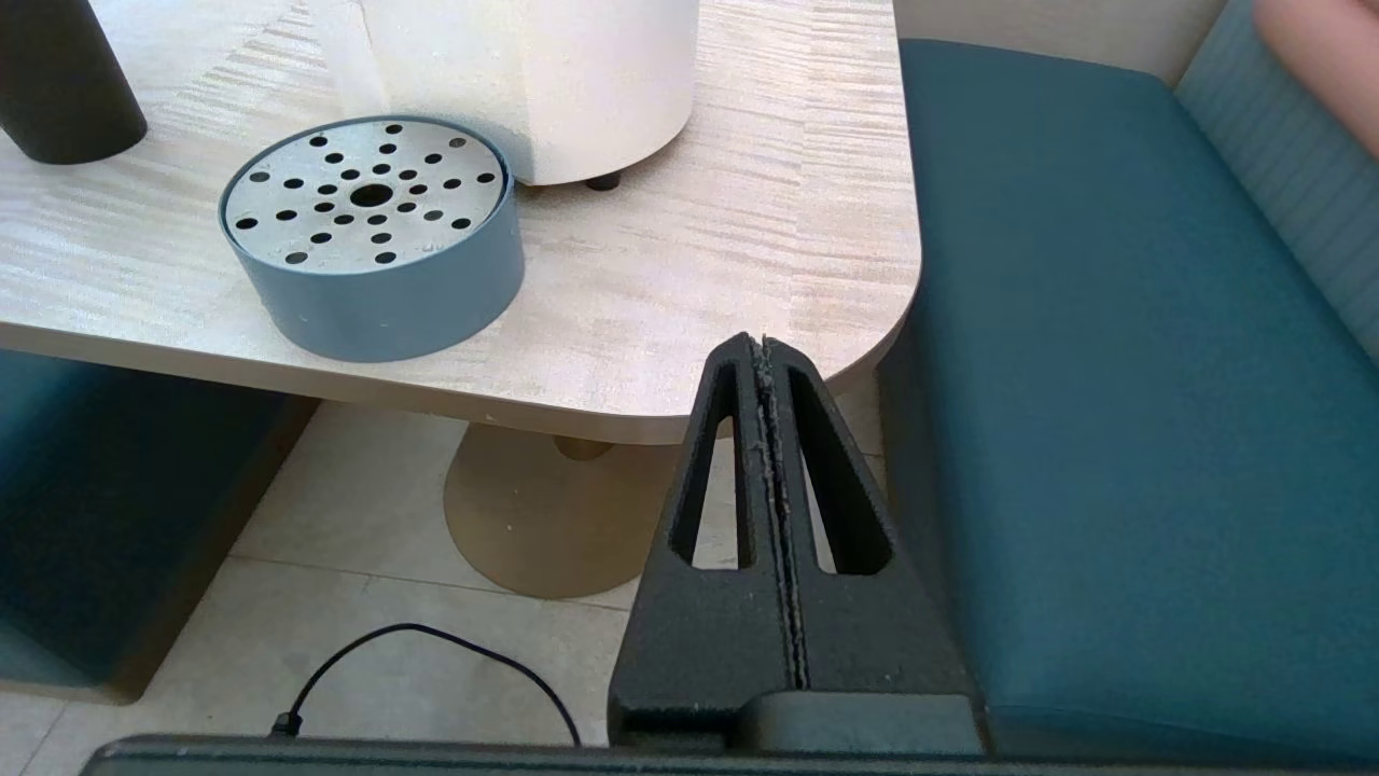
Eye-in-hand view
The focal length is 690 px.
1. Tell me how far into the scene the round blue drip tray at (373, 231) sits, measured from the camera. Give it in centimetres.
The round blue drip tray at (373, 231) has a depth from the camera of 27.8cm.
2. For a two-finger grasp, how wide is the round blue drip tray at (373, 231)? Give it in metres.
To fit around the round blue drip tray at (373, 231), the fingers should spread 0.109m.
